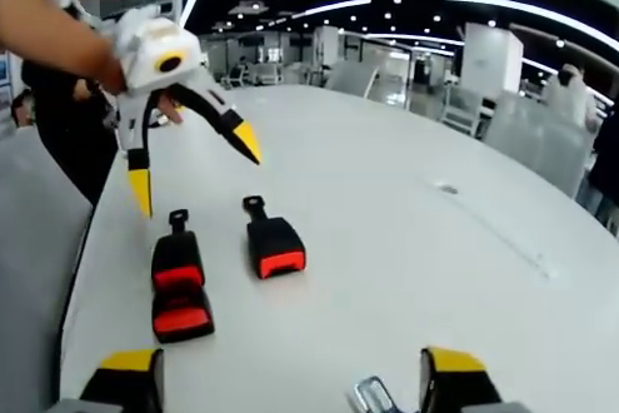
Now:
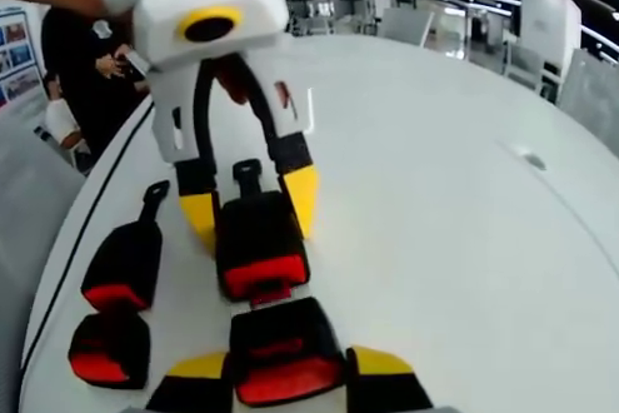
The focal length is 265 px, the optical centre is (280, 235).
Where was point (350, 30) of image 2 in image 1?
[297, 78]
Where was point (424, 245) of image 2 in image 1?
[364, 241]
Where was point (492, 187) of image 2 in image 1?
[409, 207]
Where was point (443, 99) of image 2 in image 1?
[377, 148]
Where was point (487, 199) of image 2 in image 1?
[405, 214]
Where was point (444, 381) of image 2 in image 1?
[389, 304]
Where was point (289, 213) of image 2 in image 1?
moved
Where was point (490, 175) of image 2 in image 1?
[409, 200]
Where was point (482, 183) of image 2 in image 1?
[402, 205]
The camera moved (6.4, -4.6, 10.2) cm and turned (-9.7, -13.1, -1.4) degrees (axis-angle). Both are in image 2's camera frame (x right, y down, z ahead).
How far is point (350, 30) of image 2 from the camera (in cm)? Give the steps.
Match in image 1: (297, 78)
Lens distortion: too large to triangulate
Depth by eye ≈ 398.9 cm
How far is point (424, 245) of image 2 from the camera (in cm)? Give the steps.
Match in image 1: (364, 241)
Lens distortion: too large to triangulate
Depth by eye ≈ 16.4 cm
